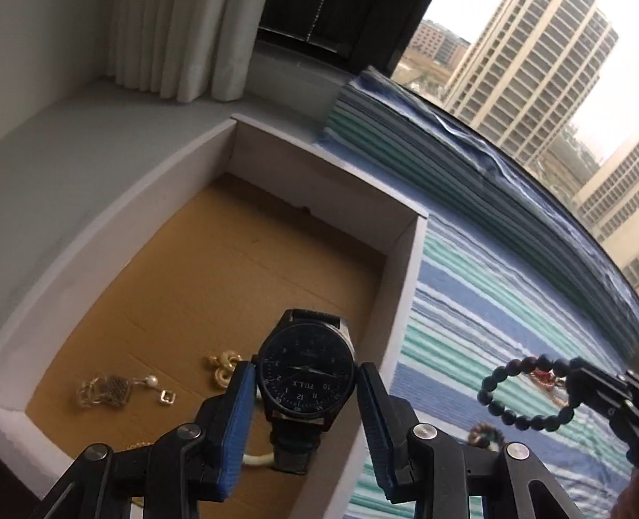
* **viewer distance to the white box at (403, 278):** 34.6 centimetres
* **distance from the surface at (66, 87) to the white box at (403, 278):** 80.9 centimetres
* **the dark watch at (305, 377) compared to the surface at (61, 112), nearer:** the dark watch at (305, 377)
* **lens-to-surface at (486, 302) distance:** 52.8 centimetres
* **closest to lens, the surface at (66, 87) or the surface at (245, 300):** the surface at (245, 300)
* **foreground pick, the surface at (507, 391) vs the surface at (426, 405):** the surface at (426, 405)
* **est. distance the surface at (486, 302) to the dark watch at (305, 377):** 52.2 centimetres
